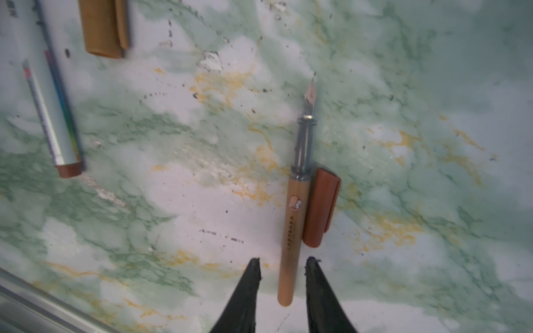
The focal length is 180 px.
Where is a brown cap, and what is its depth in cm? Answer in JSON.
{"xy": [326, 188], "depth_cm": 9.4}
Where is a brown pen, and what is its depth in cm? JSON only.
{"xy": [300, 170], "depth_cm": 9.6}
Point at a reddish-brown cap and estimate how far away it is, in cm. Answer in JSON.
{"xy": [69, 170], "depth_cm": 10.6}
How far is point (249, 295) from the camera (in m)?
0.07
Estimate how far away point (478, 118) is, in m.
0.09
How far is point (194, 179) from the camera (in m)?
0.11
